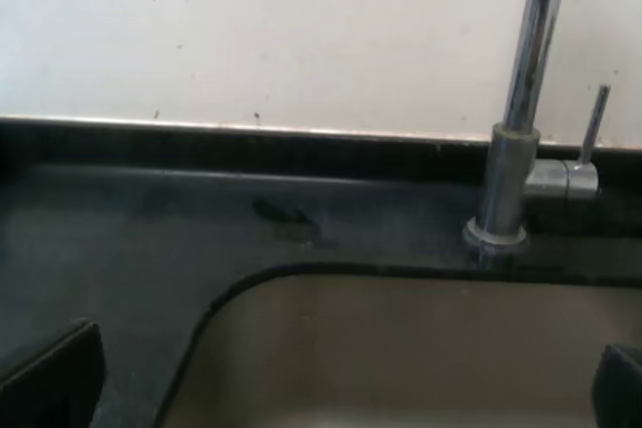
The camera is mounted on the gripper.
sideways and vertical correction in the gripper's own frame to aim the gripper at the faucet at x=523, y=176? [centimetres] It's 13.2 cm right and 11.1 cm down in the gripper's frame.
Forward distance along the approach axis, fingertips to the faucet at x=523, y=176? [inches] The faucet at x=523, y=176 is 11.4 in ahead.
